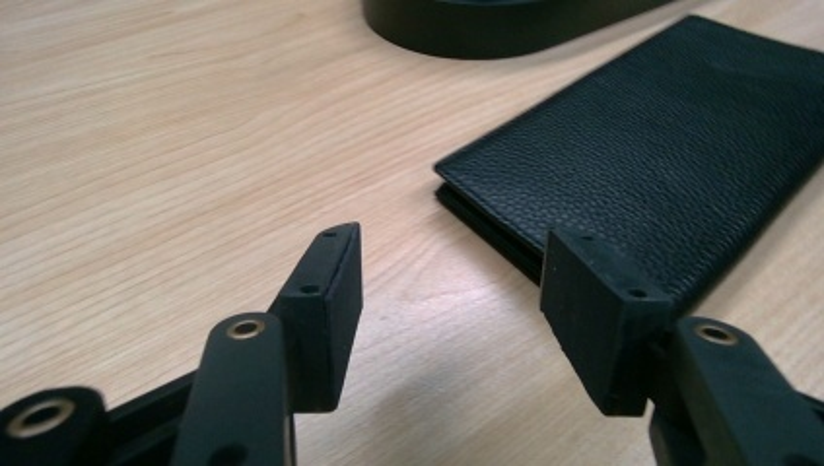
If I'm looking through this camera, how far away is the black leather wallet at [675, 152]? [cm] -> approximately 17.0 cm
